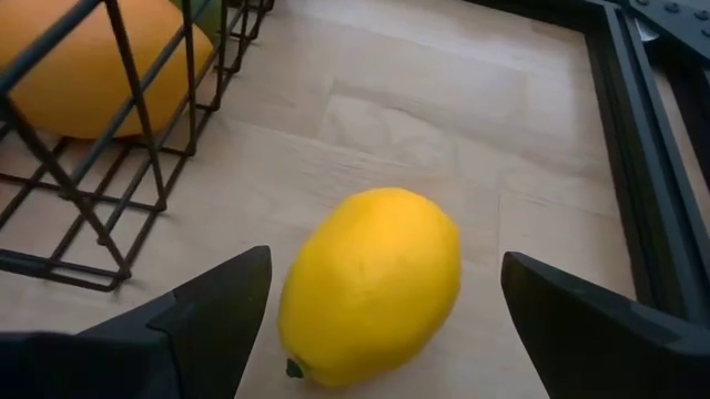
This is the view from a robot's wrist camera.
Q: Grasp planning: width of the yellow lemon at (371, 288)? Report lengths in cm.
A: ~4.4cm
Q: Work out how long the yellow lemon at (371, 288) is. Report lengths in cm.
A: ~6.3cm
